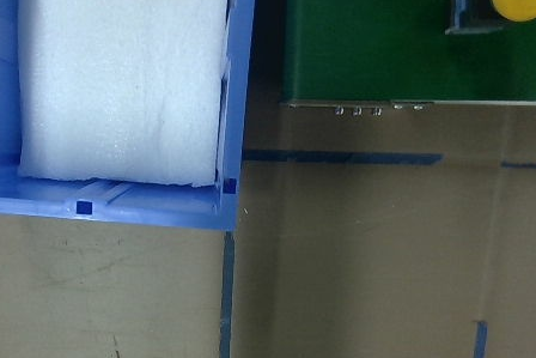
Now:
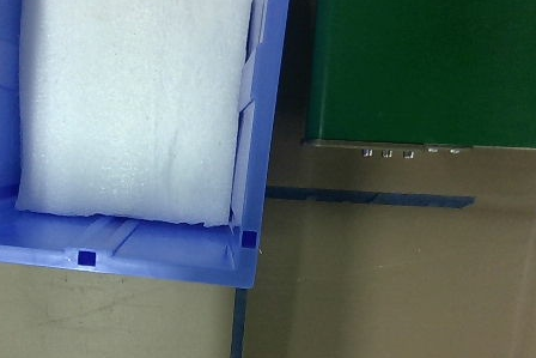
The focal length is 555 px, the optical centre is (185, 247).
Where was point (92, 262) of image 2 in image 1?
[89, 211]
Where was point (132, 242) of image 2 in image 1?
[125, 197]
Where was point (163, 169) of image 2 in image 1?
[153, 134]
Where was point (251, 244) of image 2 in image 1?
[232, 190]
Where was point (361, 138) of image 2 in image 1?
[332, 96]
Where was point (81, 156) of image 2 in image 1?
[77, 124]
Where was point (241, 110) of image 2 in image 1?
[222, 77]
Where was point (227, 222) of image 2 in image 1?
[213, 182]
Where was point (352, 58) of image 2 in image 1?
[320, 23]
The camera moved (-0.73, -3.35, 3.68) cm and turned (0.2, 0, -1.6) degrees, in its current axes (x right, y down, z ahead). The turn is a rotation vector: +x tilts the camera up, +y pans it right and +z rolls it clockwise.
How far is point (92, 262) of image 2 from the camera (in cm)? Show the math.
Same point in image 1: (89, 211)
Lens distortion: small
With the camera's turn undone = (89, 211) rotated by (-0.2, 0, 1.6) degrees = (90, 210)
Parallax in y = 210 - 262 = -52 px
Pixels from centre = 210 - 247 = -37 px
Depth = (focal length × move down - pixels from centre × move ahead) / parallax = (555 × (-3.35) - (-37) × 3.68) / (-52) = (-1859.25 - (-136.16)) / (-52) = -1723.09 / (-52) = 33.1 cm
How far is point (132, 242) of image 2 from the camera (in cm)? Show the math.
Same point in image 1: (125, 197)
Lens distortion: small
With the camera's turn undone = (125, 197) rotated by (-0.2, 0, 1.6) degrees = (126, 197)
Parallax in y = 197 - 242 = -45 px
Pixels from centre = 197 - 247 = -50 px
Depth = (focal length × move down - pixels from centre × move ahead) / parallax = (555 × (-3.35) - (-50) × 3.68) / (-45) = (-1859.25 - (-184)) / (-45) = -1675.25 / (-45) = 37.2 cm
